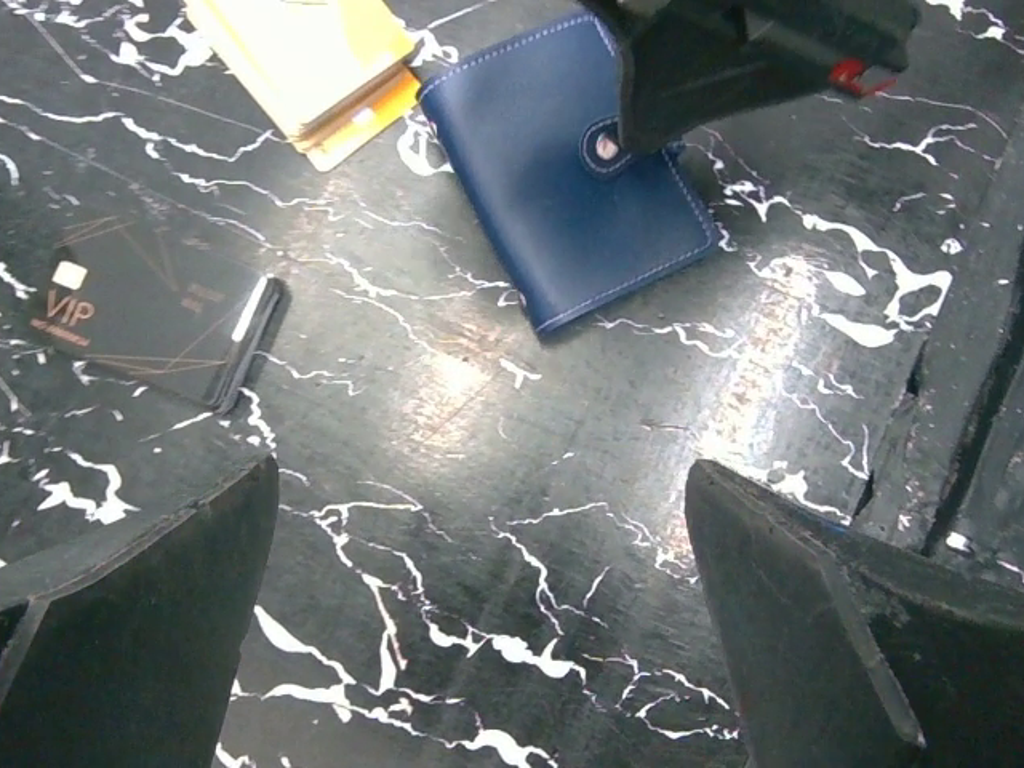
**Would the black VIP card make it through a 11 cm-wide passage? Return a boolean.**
True

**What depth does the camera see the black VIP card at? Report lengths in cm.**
26.1 cm

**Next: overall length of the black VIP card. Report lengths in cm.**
8.6 cm

